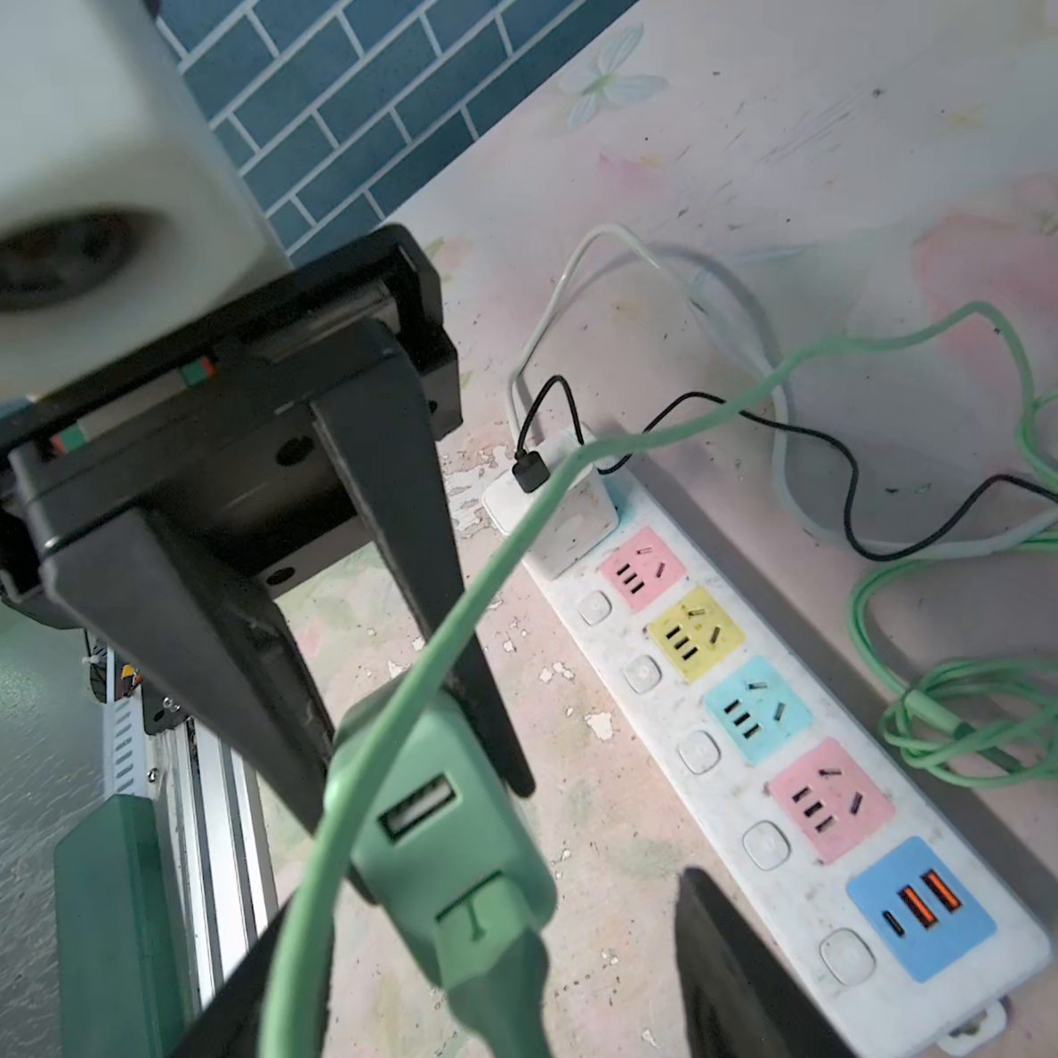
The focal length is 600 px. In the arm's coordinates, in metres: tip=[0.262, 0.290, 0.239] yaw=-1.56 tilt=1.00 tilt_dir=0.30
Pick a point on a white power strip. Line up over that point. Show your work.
White power strip: pixel (908, 940)
Going straight down, the gripper lands at: (486, 902)
Gap right in the picture ≈ 0.082 m
Gap up in the picture ≈ -0.015 m
Picture right, in the arm's axes = (cos(yaw), sin(yaw)) = (cos(-1.56), sin(-1.56)) = (0.011, -1.000)
Picture up, in the arm's axes = (-sin(yaw), cos(yaw)) = (1.000, 0.011)
Move = gap right * picture right + gap up * picture up = 0.082 * (0.011, -1.000) + (-0.015) * (1.000, 0.011) = (-0.014, -0.082) m
Target = tip + move = (0.262, 0.290) + (-0.014, -0.082) = (0.248, 0.208) m
Distance to move = sqrt((-0.014)^2 + (-0.082)^2) = 0.083 m
Already lined up (within 0.02 m)? 0.083 >= 0.02, so no
